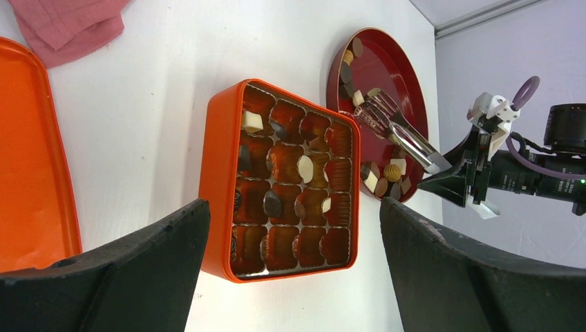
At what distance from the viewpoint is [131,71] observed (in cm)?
25.4

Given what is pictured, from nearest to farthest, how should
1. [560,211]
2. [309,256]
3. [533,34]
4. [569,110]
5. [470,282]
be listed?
[470,282] → [309,256] → [569,110] → [560,211] → [533,34]

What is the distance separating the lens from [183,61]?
0.287m

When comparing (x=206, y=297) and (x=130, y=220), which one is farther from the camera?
(x=206, y=297)

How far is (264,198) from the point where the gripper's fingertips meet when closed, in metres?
0.152

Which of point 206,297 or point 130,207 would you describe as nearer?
point 130,207

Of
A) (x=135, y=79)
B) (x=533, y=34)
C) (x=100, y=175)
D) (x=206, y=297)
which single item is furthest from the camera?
(x=533, y=34)

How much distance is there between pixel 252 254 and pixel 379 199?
9.84 inches

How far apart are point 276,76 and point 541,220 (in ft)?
2.208

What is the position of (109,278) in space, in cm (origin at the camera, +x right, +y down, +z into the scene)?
(-4.4, 2.6, 6.8)

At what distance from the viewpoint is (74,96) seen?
224mm

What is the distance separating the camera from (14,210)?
194mm

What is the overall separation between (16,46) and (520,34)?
91.3 cm

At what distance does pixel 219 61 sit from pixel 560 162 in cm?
43.1

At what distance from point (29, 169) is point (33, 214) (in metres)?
0.030

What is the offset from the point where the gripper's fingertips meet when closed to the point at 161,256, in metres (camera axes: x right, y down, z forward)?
(-0.042, 0.010, -0.054)

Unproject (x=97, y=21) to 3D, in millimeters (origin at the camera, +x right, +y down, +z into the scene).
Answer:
(-155, -112, 228)

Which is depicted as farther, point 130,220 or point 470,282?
point 130,220

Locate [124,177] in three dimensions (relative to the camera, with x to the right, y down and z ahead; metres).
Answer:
(-0.143, 0.008, 0.244)

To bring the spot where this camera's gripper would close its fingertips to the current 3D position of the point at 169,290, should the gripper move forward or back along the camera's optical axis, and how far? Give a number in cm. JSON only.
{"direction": "back", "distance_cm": 4.9}

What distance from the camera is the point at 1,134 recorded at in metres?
0.192

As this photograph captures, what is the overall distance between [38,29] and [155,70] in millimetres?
83

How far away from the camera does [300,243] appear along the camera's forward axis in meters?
0.322

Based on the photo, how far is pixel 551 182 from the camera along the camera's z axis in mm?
373

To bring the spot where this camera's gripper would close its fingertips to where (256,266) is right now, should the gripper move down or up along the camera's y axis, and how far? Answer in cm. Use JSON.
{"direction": "down", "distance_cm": 7.3}

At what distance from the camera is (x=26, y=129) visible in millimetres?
201

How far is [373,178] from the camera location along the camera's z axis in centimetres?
46.9
